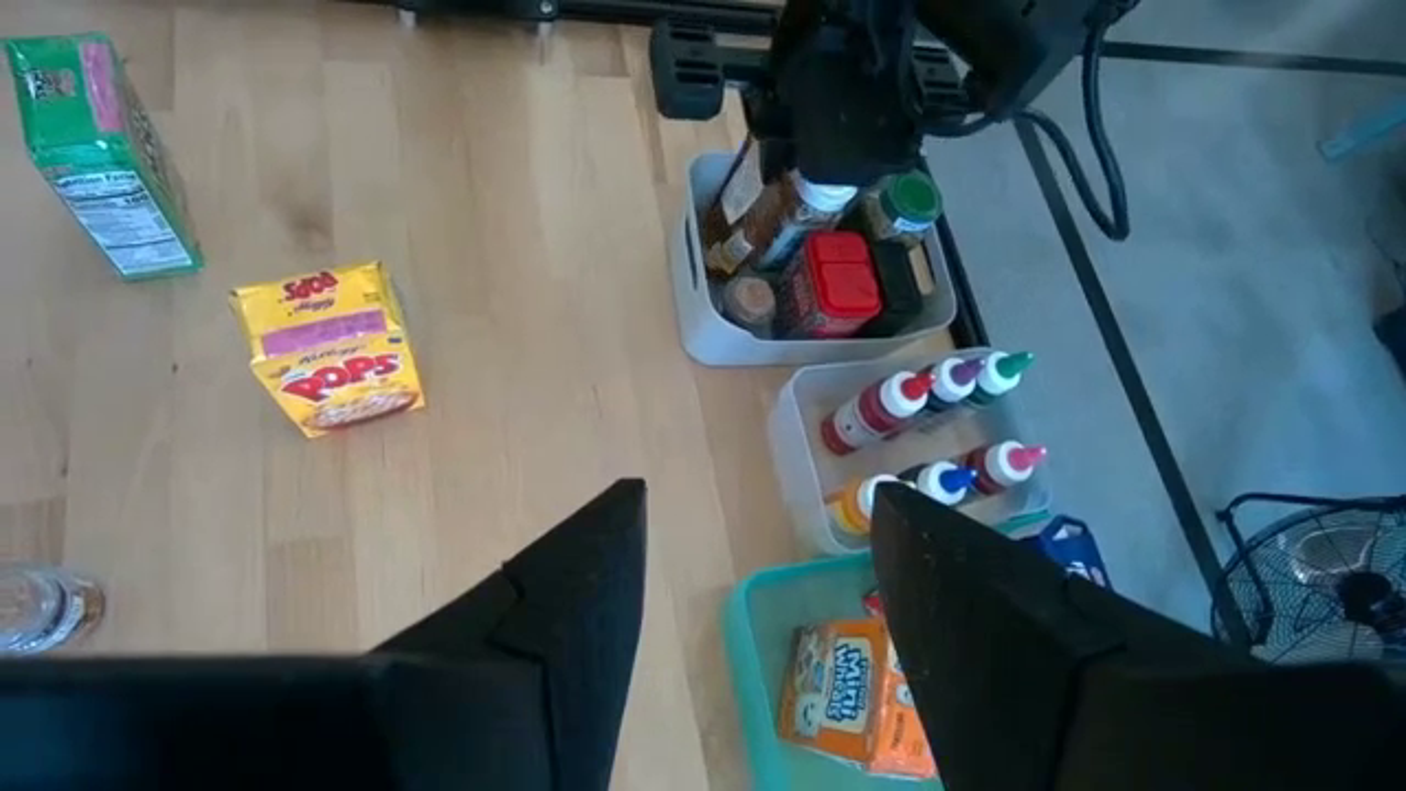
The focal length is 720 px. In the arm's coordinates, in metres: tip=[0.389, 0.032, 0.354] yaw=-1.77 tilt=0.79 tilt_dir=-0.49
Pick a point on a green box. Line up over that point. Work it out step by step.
Green box: at (99, 154)
Where the gripper would land: (554, 640)
Offset right in the image ≈ -0.243 m
Offset up in the image ≈ 0.209 m
Image right, in the arm's axes = (cos(yaw), sin(yaw)) = (cos(-1.77), sin(-1.77)) = (-0.198, -0.980)
Image up, in the arm's axes = (-sin(yaw), cos(yaw)) = (0.980, -0.198)
Move = offset right * image right + offset up * image up = -0.243 * (-0.198, -0.980) + 0.209 * (0.980, -0.198) = (0.253, 0.197) m
New position = tip + move = (0.389, 0.032) + (0.253, 0.197) = (0.642, 0.229) m
Distance to move = sqrt(0.253^2 + 0.197^2) = 0.321 m
Lined up before moving (within 0.02 m)? 0.321 >= 0.02, so no
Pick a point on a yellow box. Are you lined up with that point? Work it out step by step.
Yellow box: at (319, 317)
Where the gripper would land: (554, 640)
Offset right in the image ≈ -0.133 m
Offset up in the image ≈ 0.137 m
Image right, in the arm's axes = (cos(yaw), sin(yaw)) = (cos(-1.77), sin(-1.77)) = (-0.198, -0.980)
Image up, in the arm's axes = (-sin(yaw), cos(yaw)) = (0.980, -0.198)
Move = offset right * image right + offset up * image up = -0.133 * (-0.198, -0.980) + 0.137 * (0.980, -0.198) = (0.161, 0.103) m
New position = tip + move = (0.389, 0.032) + (0.161, 0.103) = (0.550, 0.135) m
Distance to move = sqrt(0.161^2 + 0.103^2) = 0.191 m
Lined up (within 0.02 m)? 0.191 >= 0.02, so no
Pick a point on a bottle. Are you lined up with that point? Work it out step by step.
Bottle: at (871, 416)
Where the gripper would land: (554, 640)
Offset right in the image ≈ 0.195 m
Offset up in the image ≈ 0.144 m
Image right, in the arm's axes = (cos(yaw), sin(yaw)) = (cos(-1.77), sin(-1.77)) = (-0.198, -0.980)
Image up, in the arm's axes = (-sin(yaw), cos(yaw)) = (0.980, -0.198)
Move = offset right * image right + offset up * image up = 0.195 * (-0.198, -0.980) + 0.144 * (0.980, -0.198) = (0.103, -0.220) m
New position = tip + move = (0.389, 0.032) + (0.103, -0.220) = (0.492, -0.188) m
Distance to move = sqrt(0.103^2 + (-0.220)^2) = 0.243 m
Lined up (within 0.02 m)? 0.243 >= 0.02, so no
